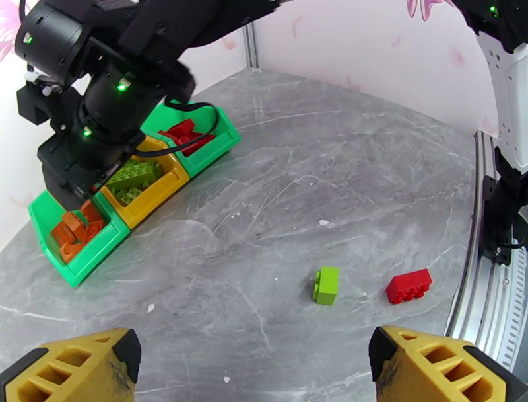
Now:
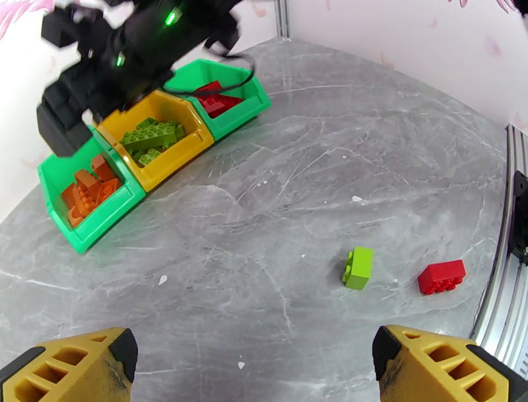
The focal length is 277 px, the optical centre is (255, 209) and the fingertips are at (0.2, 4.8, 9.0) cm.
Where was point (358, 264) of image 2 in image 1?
[325, 282]
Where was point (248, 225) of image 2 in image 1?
[224, 254]
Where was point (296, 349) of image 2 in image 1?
[275, 362]
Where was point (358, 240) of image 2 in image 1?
[326, 260]
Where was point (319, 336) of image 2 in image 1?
[295, 349]
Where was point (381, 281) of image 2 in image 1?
[350, 295]
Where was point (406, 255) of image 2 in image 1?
[374, 270]
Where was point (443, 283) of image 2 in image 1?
[409, 292]
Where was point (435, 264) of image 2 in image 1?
[401, 275]
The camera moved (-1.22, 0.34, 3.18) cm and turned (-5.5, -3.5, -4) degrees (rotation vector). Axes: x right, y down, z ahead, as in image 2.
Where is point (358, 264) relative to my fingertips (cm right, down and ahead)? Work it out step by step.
Same point in image 1: (325, 282)
Lens distortion: too large to triangulate
Depth ≈ 24.6 cm
Right of the camera ≈ 9.8 cm
Down from the camera ≈ 5.2 cm
From the fingertips = (right, down, depth) - fingertips = (9.8, 5.2, 24.6) - (0.2, 4.8, 9.0) = (9.6, 0.4, 15.6) cm
Between the fingers? no
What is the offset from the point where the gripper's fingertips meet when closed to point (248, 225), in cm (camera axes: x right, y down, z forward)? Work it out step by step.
Same point in image 1: (224, 254)
Lens distortion: small
With the camera's turn undone = (224, 254) rotated by (5.5, 3.5, 4) degrees = (239, 225)
Shift in x = 239 - 248 = -9 px, too small to triangulate
Depth ≈ 32.3 cm
Right of the camera = (x - centre x) × depth / focal length = (248 - 255) × 32.3 / 277 = -0.8 cm
Down from the camera = (y - centre y) × depth / focal length = (225 - 209) × 32.3 / 277 = 1.9 cm
From the fingertips = (right, down, depth) - fingertips = (-0.8, 1.9, 32.3) - (0.2, 4.8, 9.0) = (-1.0, -2.9, 23.3) cm
Between the fingers? no
